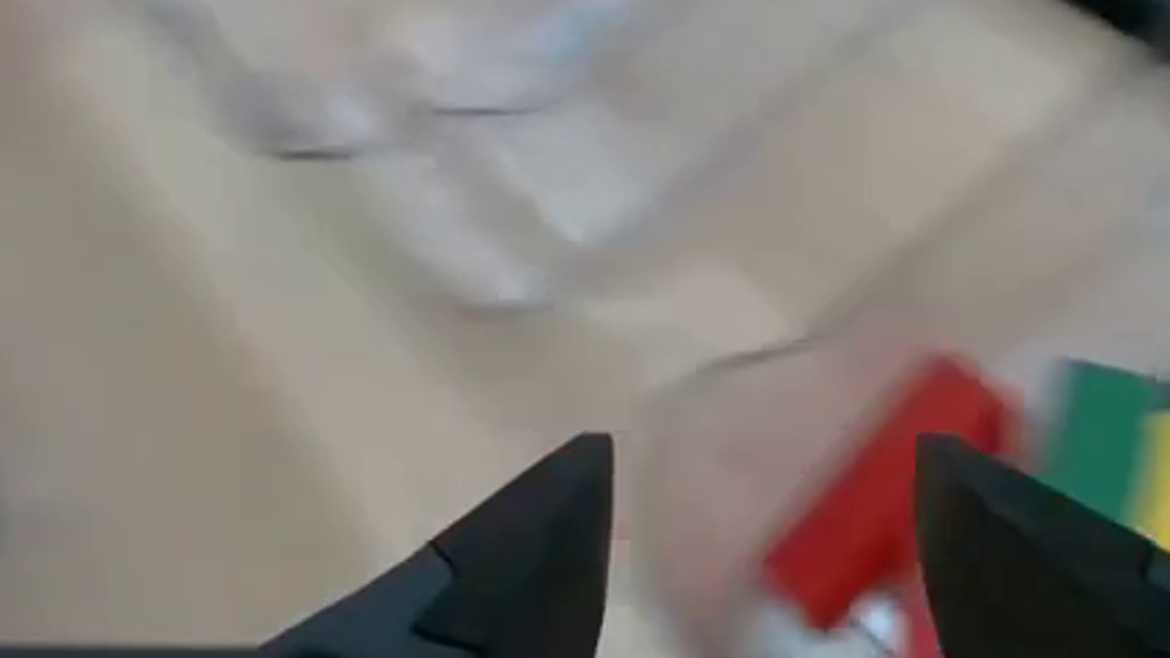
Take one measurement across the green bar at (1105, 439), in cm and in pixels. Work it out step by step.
Actual span ≈ 2.2 cm
Edge pixels: (1052, 423), (1141, 451)
Span in pixels = √((1141 − 1052)² + (451 − 423)²) = 93 px
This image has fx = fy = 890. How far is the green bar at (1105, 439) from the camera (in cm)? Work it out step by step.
Depth = focal length × actual span ÷ span in pixels = 890 × 2.2 ÷ 93 = 21.1 cm
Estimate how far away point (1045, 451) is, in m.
0.222
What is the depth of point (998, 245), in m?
0.284
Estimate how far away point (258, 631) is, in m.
0.268
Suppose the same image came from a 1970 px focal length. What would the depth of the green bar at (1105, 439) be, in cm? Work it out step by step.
Depth = focal length × actual span ÷ span in pixels = 1970 × 2.2 ÷ 93 = 46.6 cm
